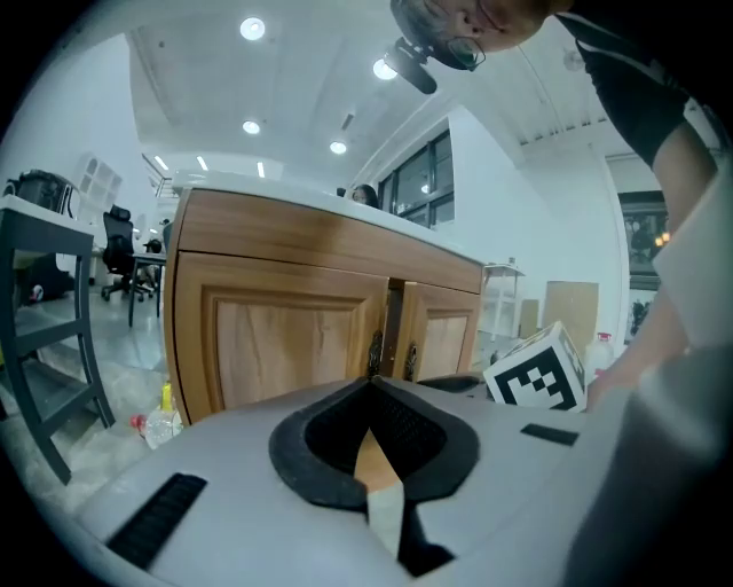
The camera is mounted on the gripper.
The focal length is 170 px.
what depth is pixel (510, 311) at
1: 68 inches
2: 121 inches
1
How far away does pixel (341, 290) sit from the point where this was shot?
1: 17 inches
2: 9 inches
2
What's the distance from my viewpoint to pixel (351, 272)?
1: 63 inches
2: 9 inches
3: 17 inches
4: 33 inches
2
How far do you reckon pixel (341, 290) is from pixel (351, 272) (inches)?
1 inch.
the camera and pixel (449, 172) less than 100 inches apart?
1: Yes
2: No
2
